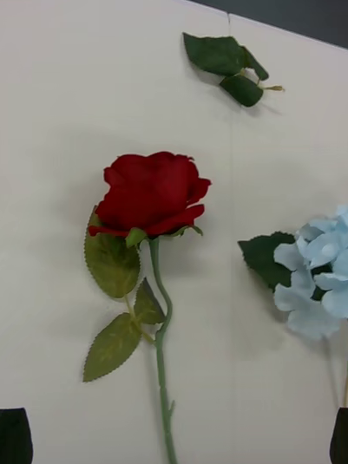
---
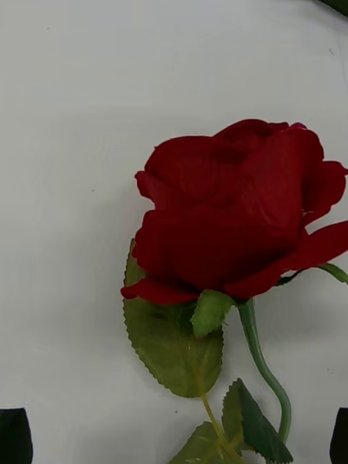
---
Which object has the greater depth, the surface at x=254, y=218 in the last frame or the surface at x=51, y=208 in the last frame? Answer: the surface at x=51, y=208 in the last frame
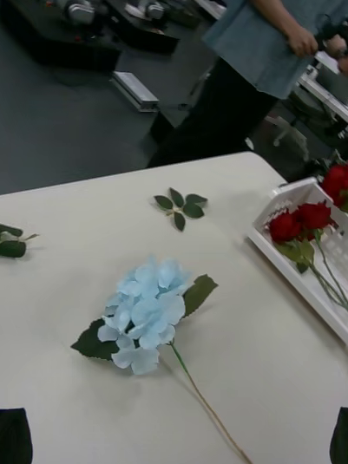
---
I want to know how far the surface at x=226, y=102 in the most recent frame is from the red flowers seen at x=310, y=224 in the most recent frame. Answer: 74.3 centimetres
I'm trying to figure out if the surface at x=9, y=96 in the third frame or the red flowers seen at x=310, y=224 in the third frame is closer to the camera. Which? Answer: the red flowers seen at x=310, y=224 in the third frame
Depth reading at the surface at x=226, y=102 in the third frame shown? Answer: 131.2 centimetres
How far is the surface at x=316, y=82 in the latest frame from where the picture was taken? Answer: 278.8 centimetres
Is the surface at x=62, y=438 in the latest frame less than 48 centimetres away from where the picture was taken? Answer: yes
